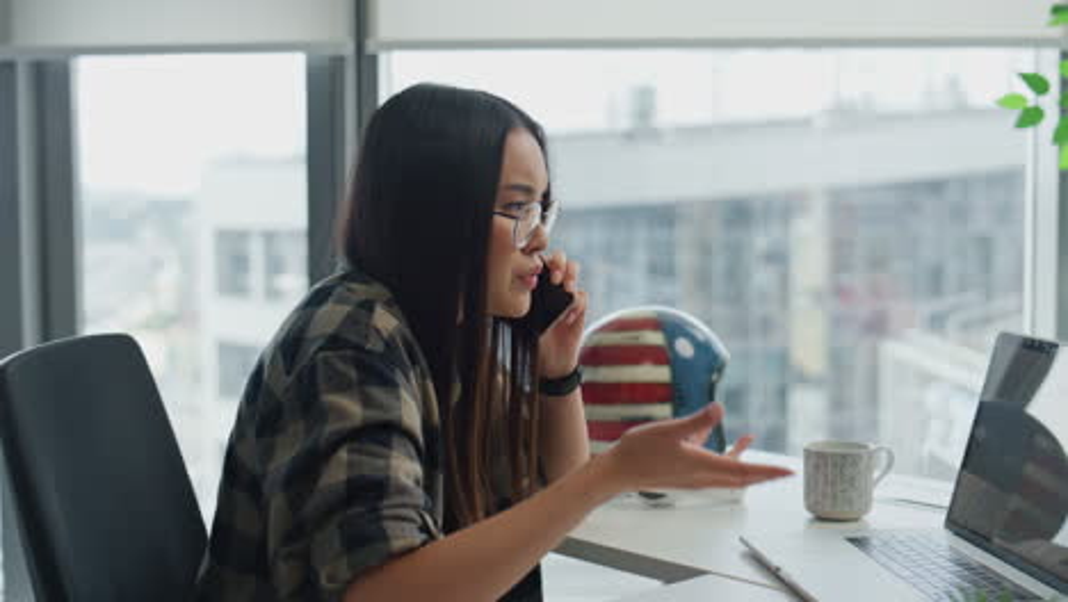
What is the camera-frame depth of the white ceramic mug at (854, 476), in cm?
158.9
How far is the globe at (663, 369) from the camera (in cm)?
170.8
